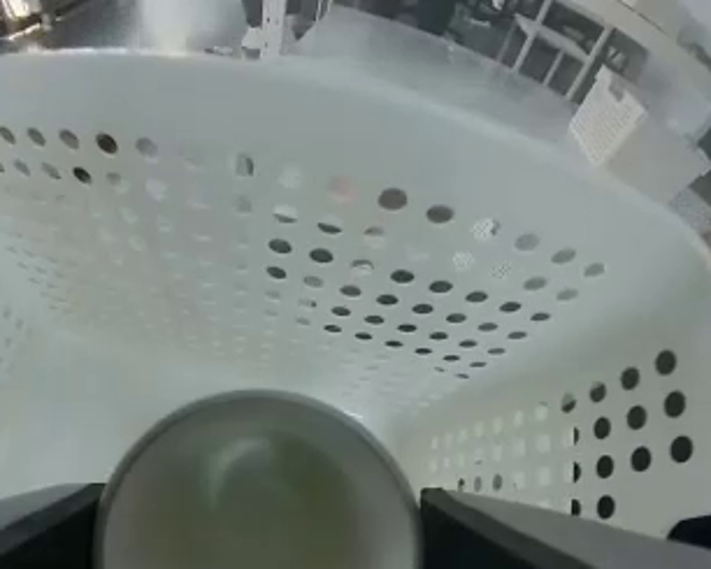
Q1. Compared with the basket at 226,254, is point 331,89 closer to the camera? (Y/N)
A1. Y

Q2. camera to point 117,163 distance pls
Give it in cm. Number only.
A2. 10.7

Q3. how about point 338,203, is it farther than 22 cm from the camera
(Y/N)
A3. N

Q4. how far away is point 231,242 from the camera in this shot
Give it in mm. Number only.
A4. 137

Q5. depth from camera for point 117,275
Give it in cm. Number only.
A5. 15.7

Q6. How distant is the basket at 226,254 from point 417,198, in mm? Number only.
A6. 80

